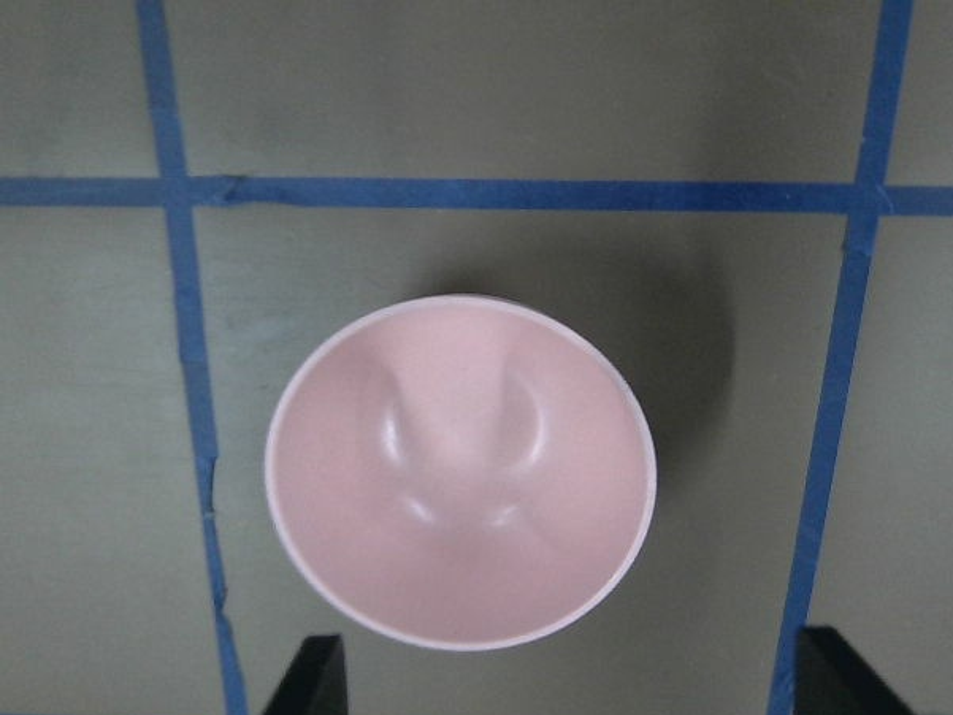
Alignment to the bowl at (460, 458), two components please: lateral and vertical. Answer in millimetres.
Left by 32 mm, up by 16 mm.
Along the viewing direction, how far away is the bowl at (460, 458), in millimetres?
~281 mm.
